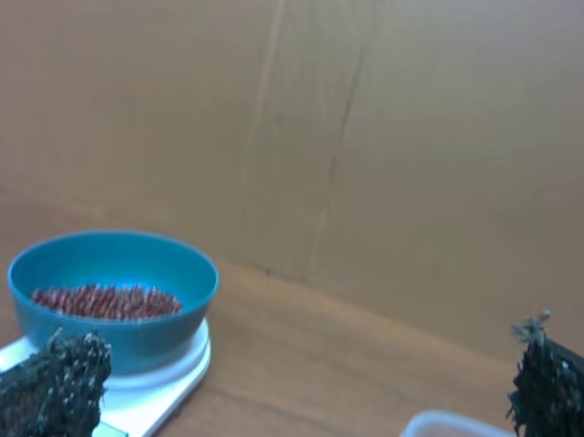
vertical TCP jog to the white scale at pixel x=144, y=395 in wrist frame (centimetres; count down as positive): 21.7
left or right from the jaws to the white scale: left
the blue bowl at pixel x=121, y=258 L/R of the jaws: left
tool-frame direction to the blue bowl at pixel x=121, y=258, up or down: down
